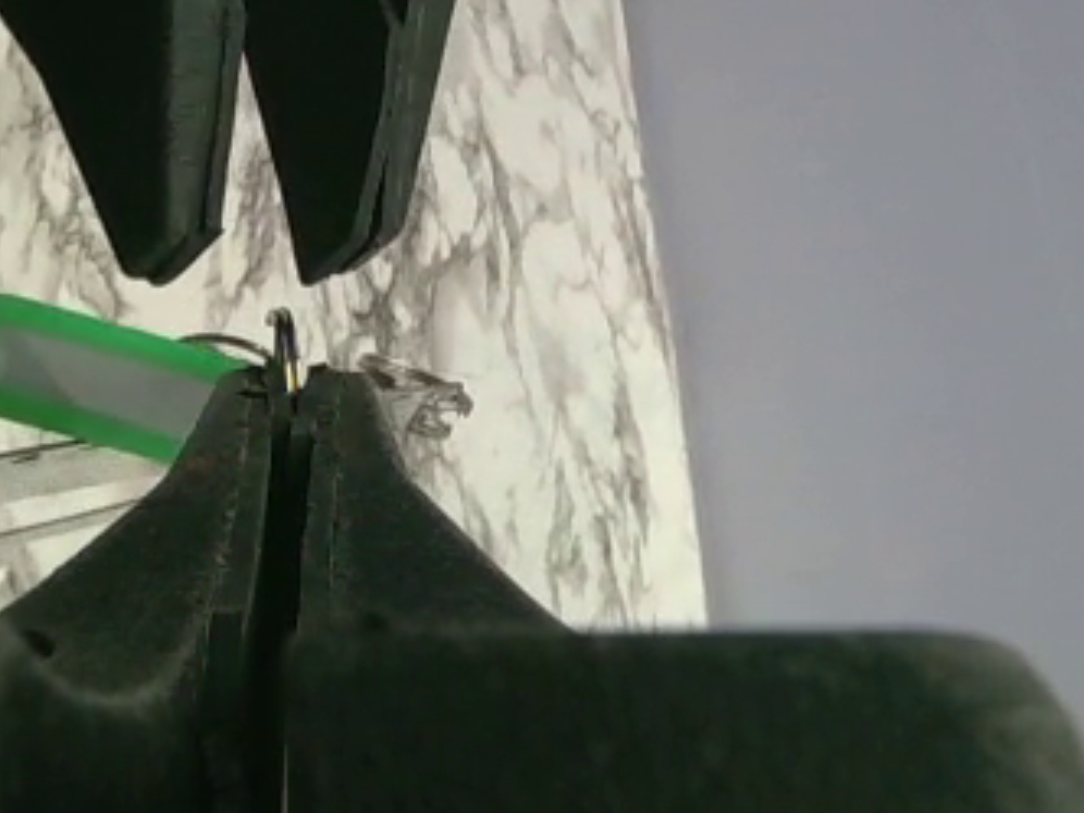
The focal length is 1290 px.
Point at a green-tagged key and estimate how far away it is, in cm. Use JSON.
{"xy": [44, 367], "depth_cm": 16.1}
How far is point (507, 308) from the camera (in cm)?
68.8
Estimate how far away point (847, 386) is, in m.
0.79
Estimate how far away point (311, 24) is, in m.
0.17
